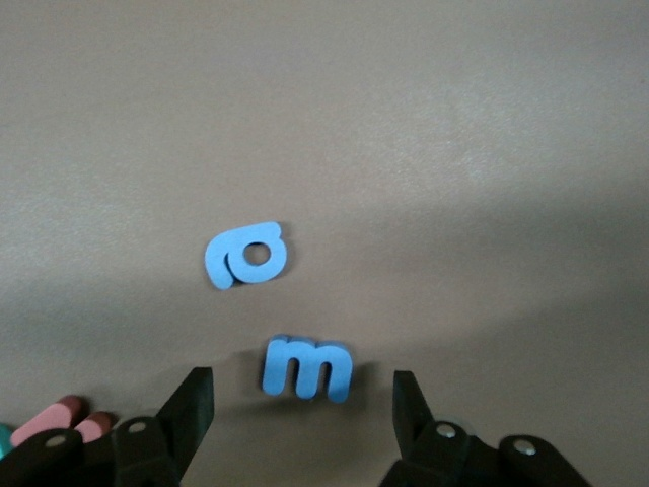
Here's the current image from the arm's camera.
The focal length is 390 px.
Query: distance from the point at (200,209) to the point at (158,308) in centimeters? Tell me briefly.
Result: Somewhere around 4.6 centimeters.
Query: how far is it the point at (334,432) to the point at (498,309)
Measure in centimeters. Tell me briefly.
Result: It's about 9.2 centimeters.
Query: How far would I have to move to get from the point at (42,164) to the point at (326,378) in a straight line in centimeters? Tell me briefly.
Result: It comes to 14.9 centimeters.
